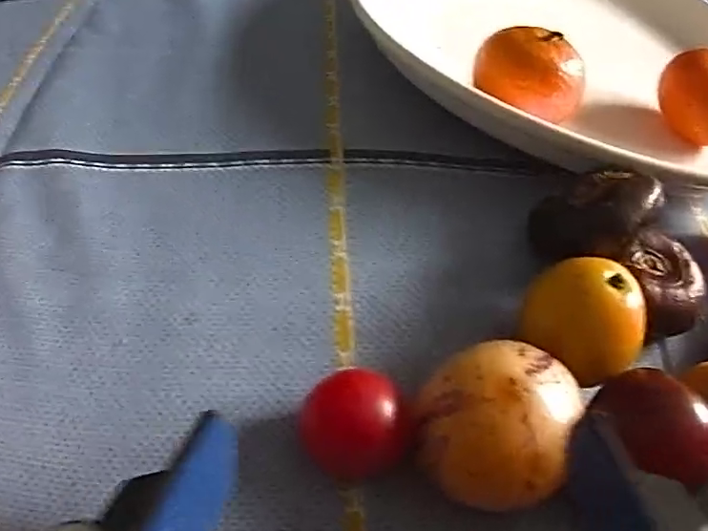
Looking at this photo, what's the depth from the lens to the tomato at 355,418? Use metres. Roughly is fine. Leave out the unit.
0.13
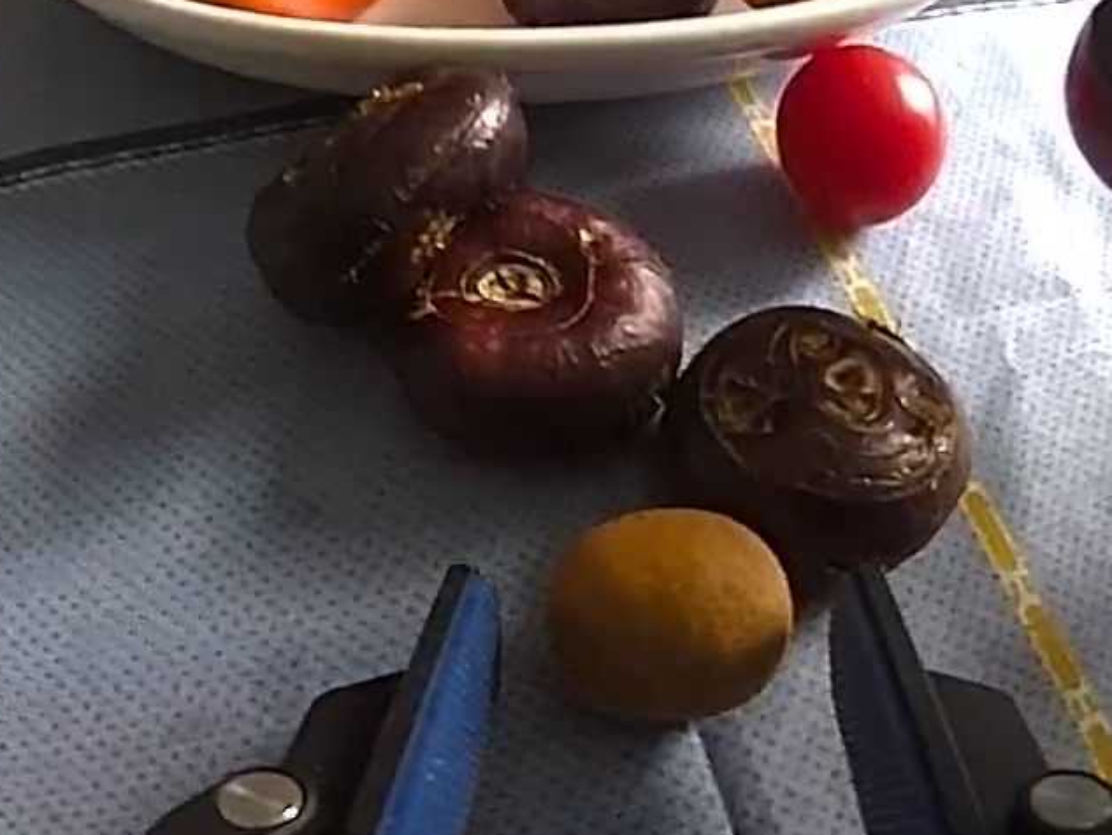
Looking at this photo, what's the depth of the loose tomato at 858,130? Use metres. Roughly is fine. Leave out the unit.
0.17
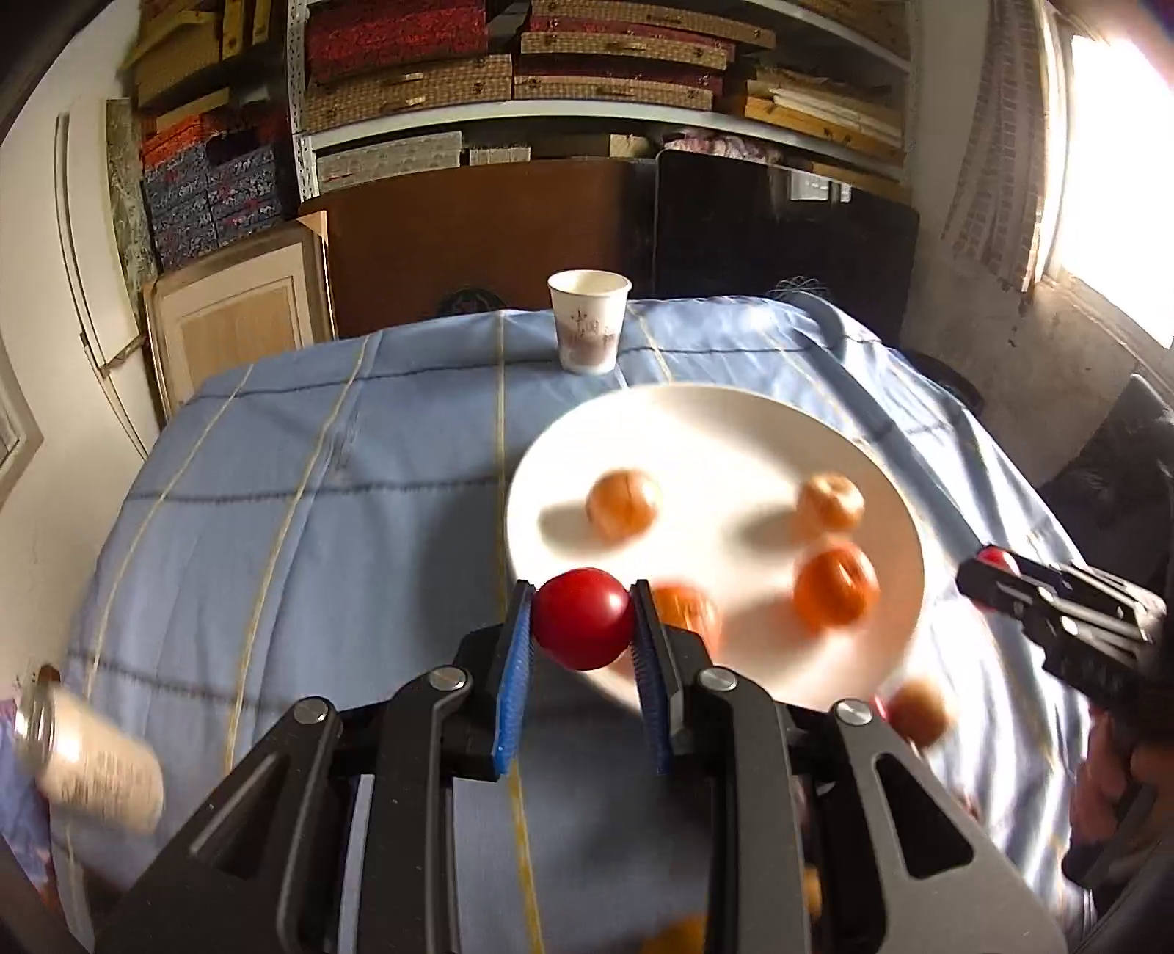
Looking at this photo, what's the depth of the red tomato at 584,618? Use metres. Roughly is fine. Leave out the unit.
0.11
